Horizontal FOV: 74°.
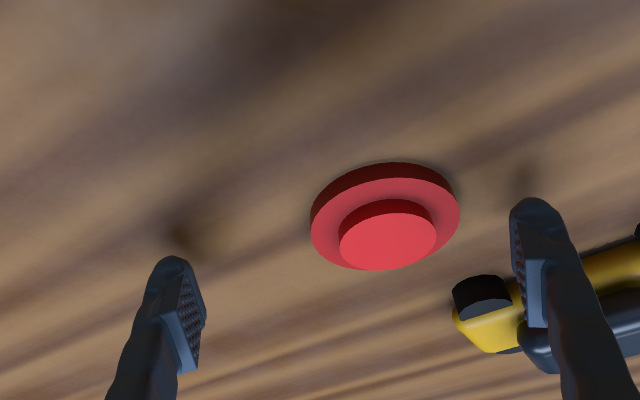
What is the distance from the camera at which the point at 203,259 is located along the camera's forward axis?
0.634 feet

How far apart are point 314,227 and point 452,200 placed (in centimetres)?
5.4

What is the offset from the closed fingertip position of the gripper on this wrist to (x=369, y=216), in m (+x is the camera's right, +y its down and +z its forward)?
(0.007, -0.019, -0.019)

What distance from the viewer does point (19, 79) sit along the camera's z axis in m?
0.12

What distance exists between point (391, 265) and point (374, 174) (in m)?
0.05

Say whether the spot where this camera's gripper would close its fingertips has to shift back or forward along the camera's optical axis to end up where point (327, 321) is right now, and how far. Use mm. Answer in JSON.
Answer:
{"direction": "forward", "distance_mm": 73}

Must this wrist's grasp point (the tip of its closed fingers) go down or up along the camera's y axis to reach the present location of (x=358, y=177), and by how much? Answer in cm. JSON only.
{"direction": "up", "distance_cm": 3.3}

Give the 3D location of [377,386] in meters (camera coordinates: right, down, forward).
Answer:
(0.046, 0.148, 0.339)

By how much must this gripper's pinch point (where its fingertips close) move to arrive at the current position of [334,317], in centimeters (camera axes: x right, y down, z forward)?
(-0.3, 4.2, 7.0)

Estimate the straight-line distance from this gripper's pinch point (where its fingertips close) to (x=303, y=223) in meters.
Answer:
0.02

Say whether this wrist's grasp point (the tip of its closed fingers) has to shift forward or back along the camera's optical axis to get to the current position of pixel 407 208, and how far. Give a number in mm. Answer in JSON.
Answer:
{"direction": "back", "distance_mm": 18}

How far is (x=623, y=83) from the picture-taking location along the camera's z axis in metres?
0.14

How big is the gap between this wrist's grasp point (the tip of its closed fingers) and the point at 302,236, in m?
0.02

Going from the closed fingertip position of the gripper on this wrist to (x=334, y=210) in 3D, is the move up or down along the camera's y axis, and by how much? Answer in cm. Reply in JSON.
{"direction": "up", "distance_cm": 2.1}

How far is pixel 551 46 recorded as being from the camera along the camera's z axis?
0.12 m

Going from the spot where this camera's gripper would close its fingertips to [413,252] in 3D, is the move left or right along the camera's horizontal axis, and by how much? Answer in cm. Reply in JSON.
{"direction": "right", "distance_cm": 2.6}

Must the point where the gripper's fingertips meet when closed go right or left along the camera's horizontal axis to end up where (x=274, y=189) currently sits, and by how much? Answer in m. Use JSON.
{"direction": "left", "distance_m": 0.029}

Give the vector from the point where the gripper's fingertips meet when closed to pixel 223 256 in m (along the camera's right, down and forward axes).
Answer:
(-0.055, 0.000, 0.018)

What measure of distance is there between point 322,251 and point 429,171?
0.06m

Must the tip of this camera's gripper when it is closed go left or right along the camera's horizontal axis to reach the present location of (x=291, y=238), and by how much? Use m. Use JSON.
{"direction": "left", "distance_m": 0.024}
